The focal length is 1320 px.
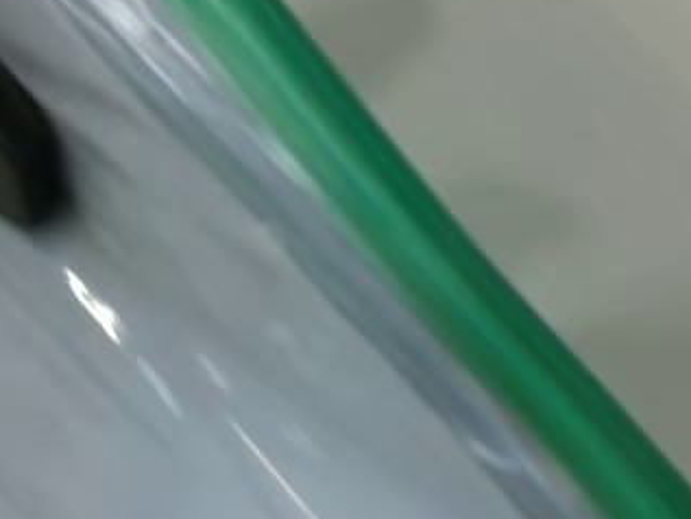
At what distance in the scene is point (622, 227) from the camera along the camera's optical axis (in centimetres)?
20.4

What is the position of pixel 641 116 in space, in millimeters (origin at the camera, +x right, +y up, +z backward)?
(47, 22, -216)

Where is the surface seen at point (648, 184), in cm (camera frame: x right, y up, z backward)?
(4.6, 1.1, -20.7)

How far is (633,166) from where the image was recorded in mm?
210

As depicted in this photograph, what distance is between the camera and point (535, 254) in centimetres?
20.8

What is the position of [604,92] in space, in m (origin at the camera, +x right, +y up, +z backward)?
(0.042, 0.027, -0.222)

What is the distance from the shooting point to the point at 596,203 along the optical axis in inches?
8.21

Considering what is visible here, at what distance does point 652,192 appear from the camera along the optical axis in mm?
206

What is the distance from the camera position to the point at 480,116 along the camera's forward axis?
9.04 inches

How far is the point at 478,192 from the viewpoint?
0.22 m

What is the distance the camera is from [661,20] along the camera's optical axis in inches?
8.91

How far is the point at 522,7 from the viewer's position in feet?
0.79
